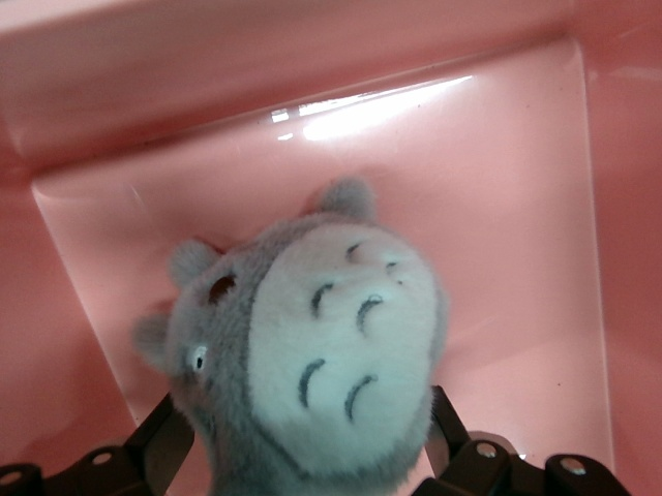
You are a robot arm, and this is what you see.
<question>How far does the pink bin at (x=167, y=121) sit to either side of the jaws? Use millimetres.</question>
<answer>48 millimeters to the left</answer>
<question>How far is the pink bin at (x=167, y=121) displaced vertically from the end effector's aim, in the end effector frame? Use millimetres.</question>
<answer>107 millimeters up</answer>
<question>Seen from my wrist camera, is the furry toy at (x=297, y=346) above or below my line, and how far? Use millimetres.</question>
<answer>44 millimeters up</answer>
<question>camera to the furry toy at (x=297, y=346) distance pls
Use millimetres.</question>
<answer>97 millimeters</answer>
